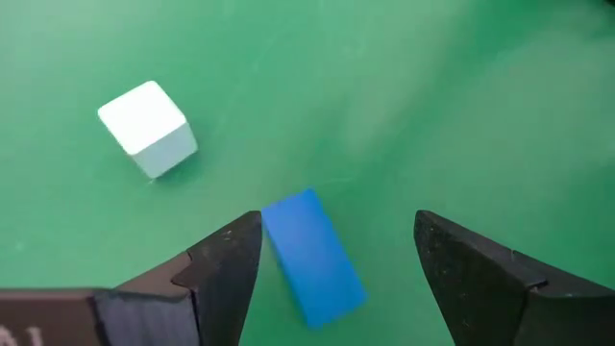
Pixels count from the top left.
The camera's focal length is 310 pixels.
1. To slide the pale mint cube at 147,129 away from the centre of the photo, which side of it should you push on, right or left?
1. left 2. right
2
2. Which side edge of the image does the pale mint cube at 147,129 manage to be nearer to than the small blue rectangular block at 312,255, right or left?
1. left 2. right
1
